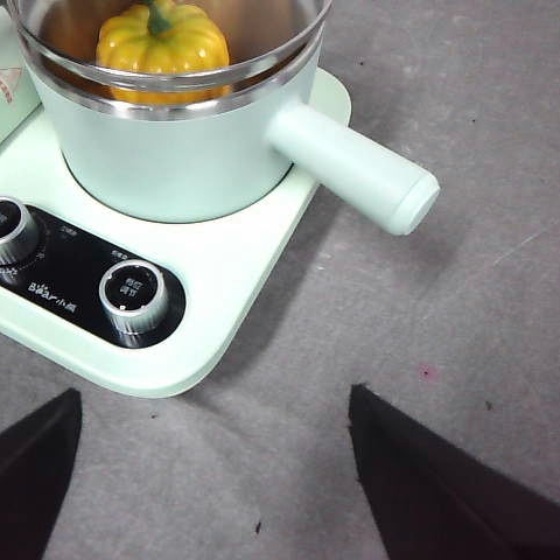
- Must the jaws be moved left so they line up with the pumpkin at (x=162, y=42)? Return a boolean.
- True
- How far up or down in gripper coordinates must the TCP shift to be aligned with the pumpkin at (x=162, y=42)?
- Up: 89 mm
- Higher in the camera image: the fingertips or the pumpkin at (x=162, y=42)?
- The pumpkin at (x=162, y=42)
